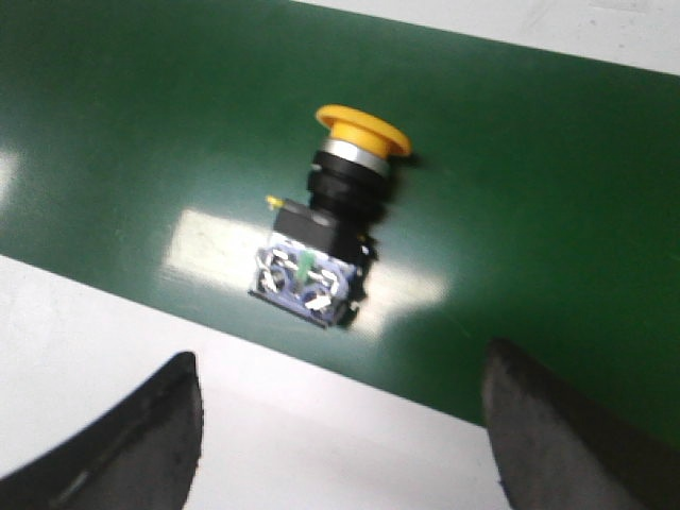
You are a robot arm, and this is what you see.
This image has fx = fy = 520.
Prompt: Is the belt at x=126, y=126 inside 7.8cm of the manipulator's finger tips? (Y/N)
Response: N

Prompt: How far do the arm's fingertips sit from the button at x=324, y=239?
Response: Around 88mm to the button at x=324, y=239.

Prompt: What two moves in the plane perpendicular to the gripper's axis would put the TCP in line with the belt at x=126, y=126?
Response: Move 102mm left and 35mm up.

